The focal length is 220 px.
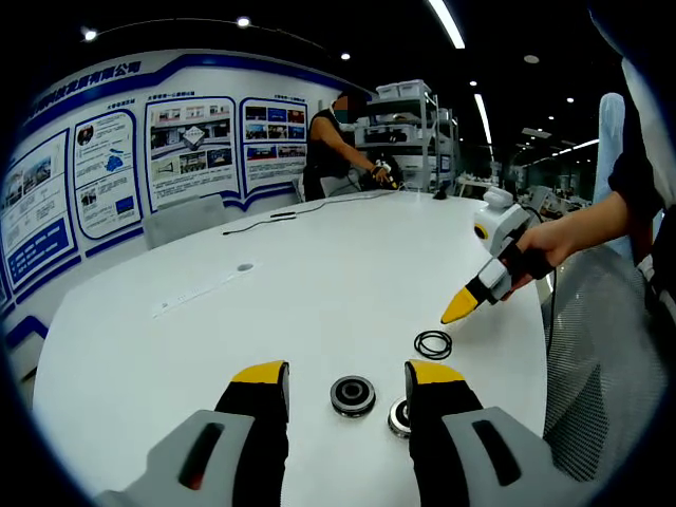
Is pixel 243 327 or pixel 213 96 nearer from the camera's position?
pixel 243 327

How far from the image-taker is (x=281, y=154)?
2.29 metres

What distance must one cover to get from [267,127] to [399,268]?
2.35 m

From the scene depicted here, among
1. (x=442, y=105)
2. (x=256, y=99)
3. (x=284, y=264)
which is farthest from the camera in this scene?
(x=442, y=105)

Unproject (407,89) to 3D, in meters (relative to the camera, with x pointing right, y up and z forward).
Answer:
(0.686, 1.877, 1.882)

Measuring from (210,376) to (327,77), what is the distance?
3.45m

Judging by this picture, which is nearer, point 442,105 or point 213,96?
point 213,96

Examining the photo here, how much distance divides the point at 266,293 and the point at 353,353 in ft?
0.68

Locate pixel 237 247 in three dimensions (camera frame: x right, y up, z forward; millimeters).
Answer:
(-328, 35, 626)

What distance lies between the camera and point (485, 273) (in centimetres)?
22.0

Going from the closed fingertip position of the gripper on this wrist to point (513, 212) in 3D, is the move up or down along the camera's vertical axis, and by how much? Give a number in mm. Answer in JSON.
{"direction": "up", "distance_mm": 118}

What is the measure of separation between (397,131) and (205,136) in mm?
1970

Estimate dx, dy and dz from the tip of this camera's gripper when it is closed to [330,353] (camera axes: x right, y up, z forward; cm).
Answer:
(-2.2, -5.5, 13.9)

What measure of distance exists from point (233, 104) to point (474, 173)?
18.188 feet

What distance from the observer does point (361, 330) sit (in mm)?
291

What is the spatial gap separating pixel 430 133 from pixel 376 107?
79.1 cm

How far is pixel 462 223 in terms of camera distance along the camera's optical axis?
772 millimetres

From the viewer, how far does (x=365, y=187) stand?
180.1 cm

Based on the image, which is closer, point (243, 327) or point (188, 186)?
point (243, 327)

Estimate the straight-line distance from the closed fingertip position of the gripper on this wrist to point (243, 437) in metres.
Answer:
0.08

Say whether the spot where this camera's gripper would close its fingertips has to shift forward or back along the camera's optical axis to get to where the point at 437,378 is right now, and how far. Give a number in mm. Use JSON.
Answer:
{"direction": "back", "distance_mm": 33}

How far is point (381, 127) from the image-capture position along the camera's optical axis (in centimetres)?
221.5

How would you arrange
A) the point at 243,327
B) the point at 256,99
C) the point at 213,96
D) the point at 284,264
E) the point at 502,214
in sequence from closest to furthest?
the point at 502,214, the point at 243,327, the point at 284,264, the point at 213,96, the point at 256,99

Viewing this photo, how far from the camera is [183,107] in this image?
4.088 ft

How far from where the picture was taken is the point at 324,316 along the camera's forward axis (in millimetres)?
321

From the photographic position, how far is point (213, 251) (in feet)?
1.97

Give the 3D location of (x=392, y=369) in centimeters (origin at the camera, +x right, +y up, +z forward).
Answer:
(5.3, -12.3, 22.5)
